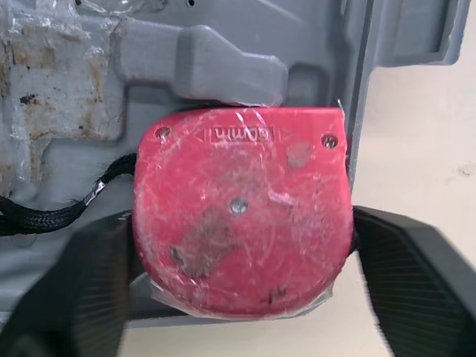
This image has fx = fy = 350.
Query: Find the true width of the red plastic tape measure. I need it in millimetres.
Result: Around 56 mm.
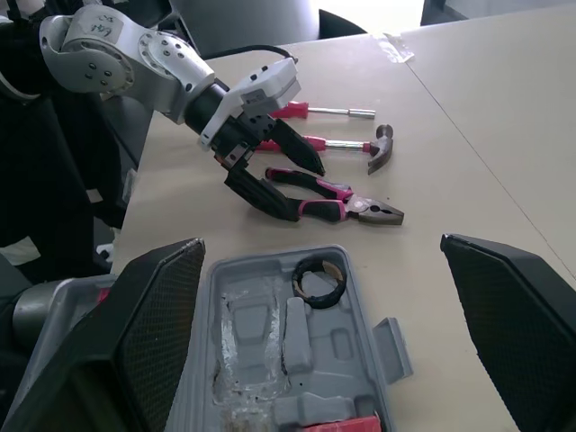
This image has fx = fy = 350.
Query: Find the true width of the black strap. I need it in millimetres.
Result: Around 44 mm.
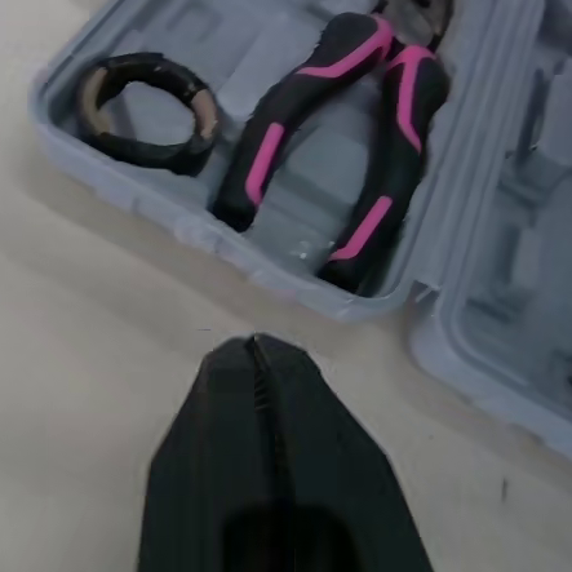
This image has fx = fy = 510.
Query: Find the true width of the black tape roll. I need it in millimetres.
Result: Around 43 mm.
